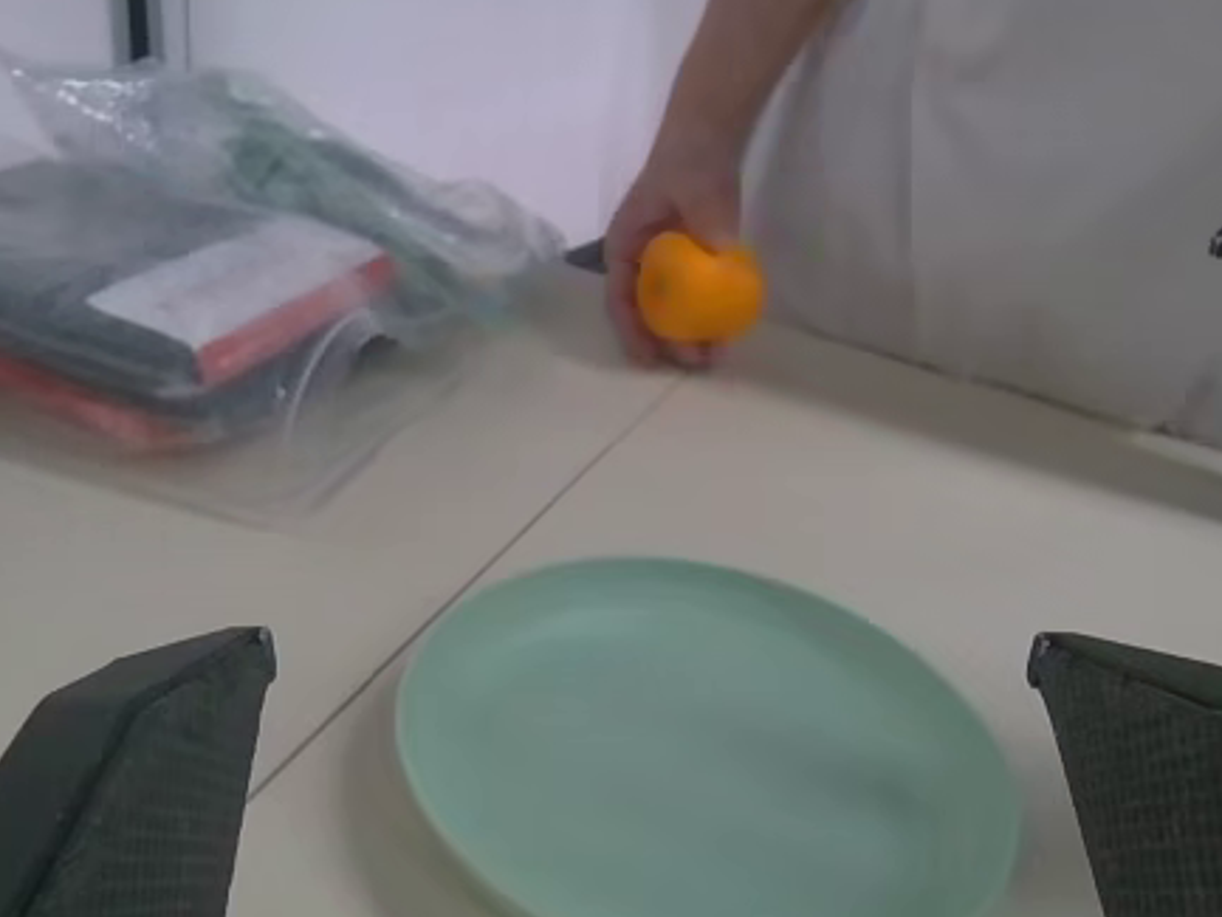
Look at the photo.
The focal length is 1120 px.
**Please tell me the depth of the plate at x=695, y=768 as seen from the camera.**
About 364 mm.

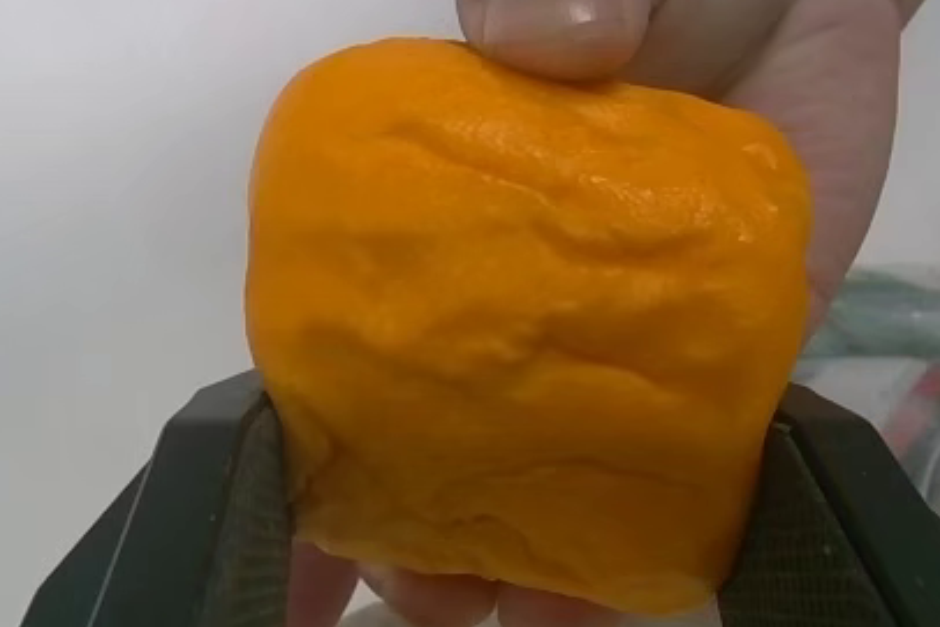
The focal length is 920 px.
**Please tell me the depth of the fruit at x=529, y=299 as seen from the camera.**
About 78 mm.

